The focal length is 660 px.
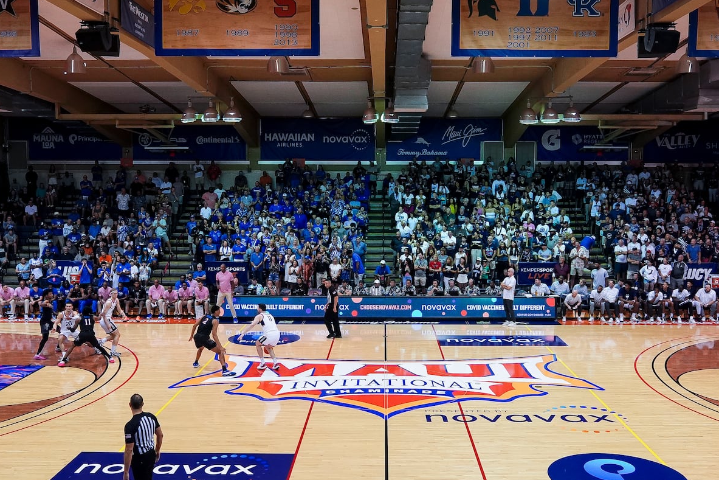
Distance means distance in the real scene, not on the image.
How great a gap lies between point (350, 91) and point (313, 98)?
1.82 m

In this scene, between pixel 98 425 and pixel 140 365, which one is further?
pixel 140 365

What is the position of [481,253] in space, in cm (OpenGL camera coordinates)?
(424, -47, -2268)

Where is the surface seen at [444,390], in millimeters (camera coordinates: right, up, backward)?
(1581, -2787, -12092)

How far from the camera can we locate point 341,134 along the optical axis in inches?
1114

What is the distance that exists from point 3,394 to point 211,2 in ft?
26.4

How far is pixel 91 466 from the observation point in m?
8.65

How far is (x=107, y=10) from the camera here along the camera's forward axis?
11238 mm

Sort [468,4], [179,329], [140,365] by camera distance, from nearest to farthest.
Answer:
[468,4] → [140,365] → [179,329]

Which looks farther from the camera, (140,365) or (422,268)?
(422,268)

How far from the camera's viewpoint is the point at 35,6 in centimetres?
1004

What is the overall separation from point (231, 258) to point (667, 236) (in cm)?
1526

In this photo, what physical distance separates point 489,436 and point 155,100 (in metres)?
20.0

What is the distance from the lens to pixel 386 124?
86.5 ft

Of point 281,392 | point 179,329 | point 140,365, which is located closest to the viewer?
point 281,392

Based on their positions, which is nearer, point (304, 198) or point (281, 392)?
point (281, 392)

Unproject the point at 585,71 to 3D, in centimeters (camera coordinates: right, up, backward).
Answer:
(552, 411, -1607)

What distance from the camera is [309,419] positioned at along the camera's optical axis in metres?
10.6

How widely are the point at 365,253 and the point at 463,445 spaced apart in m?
15.2

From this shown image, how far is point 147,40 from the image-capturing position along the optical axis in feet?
42.0

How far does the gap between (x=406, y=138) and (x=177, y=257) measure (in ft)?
35.0

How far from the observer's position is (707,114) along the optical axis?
25.2 metres

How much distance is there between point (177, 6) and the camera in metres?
10.0
